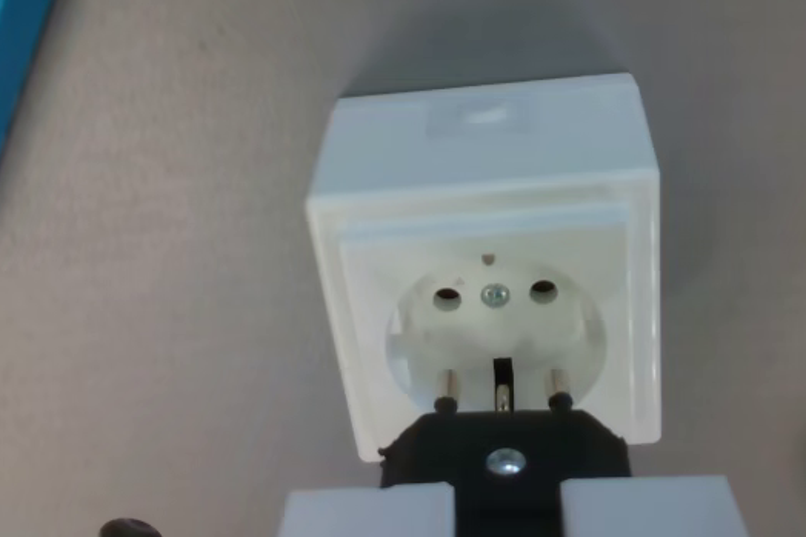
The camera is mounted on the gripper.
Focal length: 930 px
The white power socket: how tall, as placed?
4.9cm

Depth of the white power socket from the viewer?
15.7cm

